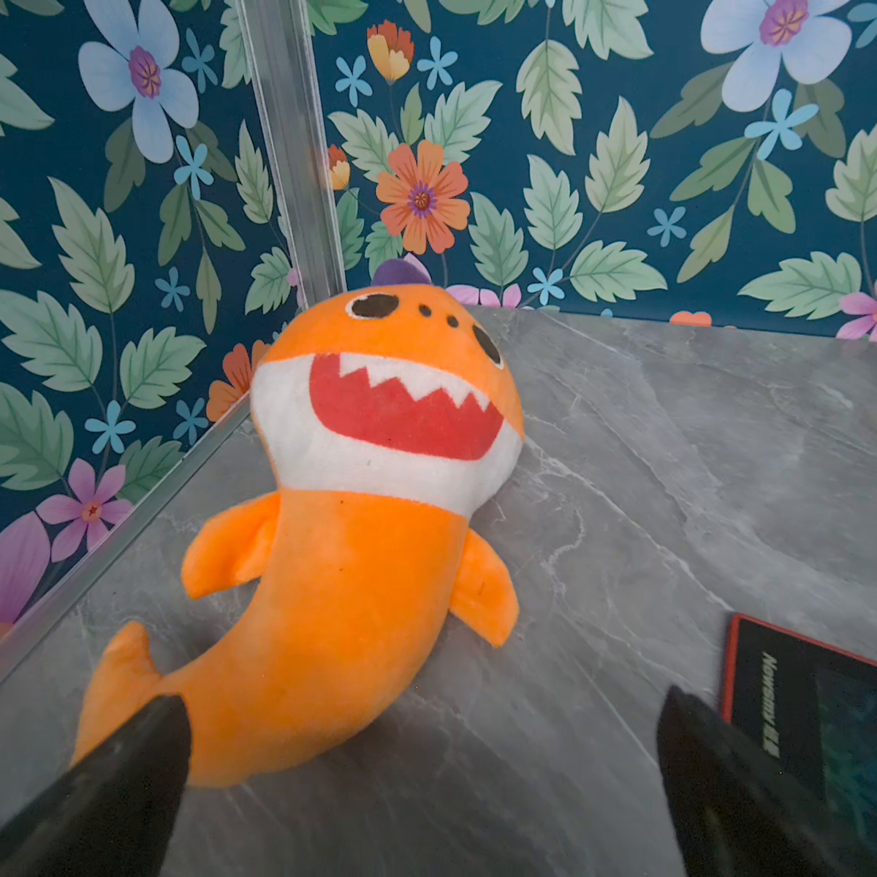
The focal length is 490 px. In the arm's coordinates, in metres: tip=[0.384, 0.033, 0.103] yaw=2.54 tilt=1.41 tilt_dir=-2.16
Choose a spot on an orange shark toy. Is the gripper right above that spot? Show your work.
Orange shark toy: at (362, 494)
Spot straight below the gripper: (455, 872)
Error right in the picture ≈ -0.030 m
Error up in the picture ≈ 0.086 m
Picture right, in the arm's axes = (cos(yaw), sin(yaw)) = (cos(2.54), sin(2.54)) = (-0.824, 0.566)
Picture up, in the arm's axes = (-sin(yaw), cos(yaw)) = (-0.566, -0.824)
Move = error right * picture right + error up * picture up = -0.030 * (-0.824, 0.566) + 0.086 * (-0.566, -0.824) = (-0.024, -0.088) m
Target = tip + move = (0.384, 0.033) + (-0.024, -0.088) = (0.360, -0.055) m
Length of the move = sqrt((-0.024)^2 + (-0.088)^2) = 0.091 m
Lined up (within 0.02 m)? 0.091 >= 0.02, so no
